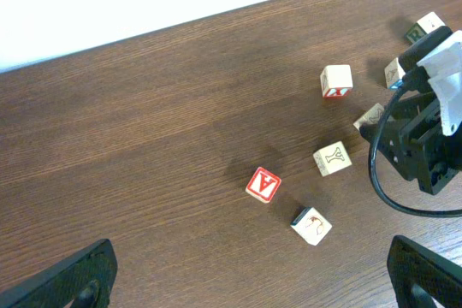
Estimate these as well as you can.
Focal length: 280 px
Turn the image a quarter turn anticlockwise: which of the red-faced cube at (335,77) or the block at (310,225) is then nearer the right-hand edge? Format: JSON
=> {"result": "the block"}
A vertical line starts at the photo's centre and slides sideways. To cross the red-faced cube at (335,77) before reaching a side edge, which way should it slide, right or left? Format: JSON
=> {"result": "right"}
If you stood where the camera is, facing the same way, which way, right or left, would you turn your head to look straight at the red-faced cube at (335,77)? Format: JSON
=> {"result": "right"}
